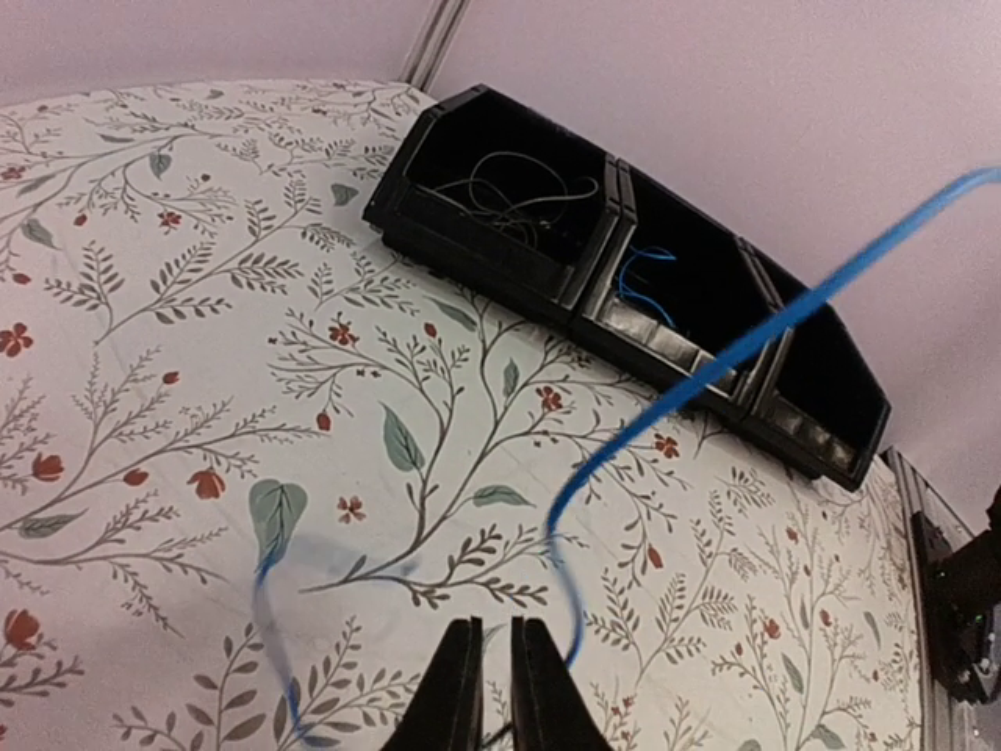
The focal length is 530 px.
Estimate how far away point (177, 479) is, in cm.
14.9
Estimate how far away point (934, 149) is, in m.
0.370
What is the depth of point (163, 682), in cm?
10.6
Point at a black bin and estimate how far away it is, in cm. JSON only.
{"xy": [534, 265], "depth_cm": 27.2}
